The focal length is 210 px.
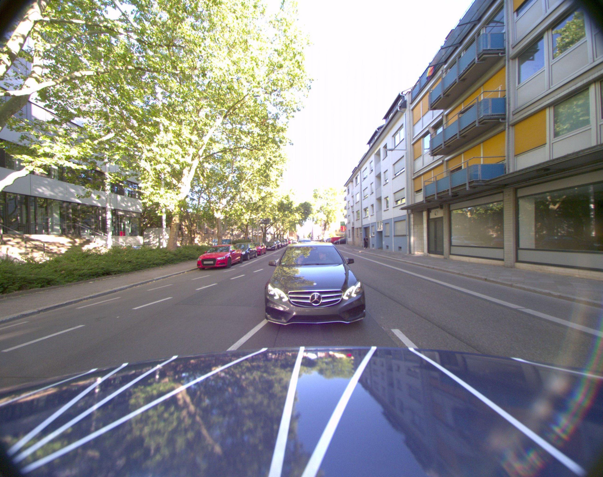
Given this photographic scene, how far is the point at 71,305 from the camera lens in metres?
6.06

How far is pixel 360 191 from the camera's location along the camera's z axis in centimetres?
3307

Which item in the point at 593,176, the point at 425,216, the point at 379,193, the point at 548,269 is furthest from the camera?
the point at 379,193

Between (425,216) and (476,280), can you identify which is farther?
(425,216)

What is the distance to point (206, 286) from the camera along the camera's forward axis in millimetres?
8213

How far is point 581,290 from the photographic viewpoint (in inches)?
231

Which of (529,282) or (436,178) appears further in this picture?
(436,178)

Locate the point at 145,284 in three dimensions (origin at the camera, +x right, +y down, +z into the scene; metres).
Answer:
(-6.52, 1.81, 8.78)

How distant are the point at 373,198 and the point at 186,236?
36.5 meters

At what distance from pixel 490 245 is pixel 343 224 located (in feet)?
162

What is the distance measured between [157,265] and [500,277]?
54.4 ft

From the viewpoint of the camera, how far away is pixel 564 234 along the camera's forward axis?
501 inches

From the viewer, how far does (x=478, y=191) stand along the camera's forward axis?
9.83m

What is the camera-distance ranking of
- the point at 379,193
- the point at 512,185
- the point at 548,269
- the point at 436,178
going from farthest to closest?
1. the point at 379,193
2. the point at 436,178
3. the point at 512,185
4. the point at 548,269

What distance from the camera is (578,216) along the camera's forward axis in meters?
12.7

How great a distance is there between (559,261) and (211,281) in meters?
13.1

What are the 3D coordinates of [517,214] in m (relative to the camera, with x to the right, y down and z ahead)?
(8.87, -1.10, 8.75)

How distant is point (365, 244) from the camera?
27.9 meters

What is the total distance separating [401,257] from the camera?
16339 millimetres

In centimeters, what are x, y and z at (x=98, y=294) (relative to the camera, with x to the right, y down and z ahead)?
(-697, 181, 722)

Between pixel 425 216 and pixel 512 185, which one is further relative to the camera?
pixel 425 216

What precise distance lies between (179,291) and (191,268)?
6599 millimetres

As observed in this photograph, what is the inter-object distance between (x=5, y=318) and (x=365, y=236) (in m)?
31.7
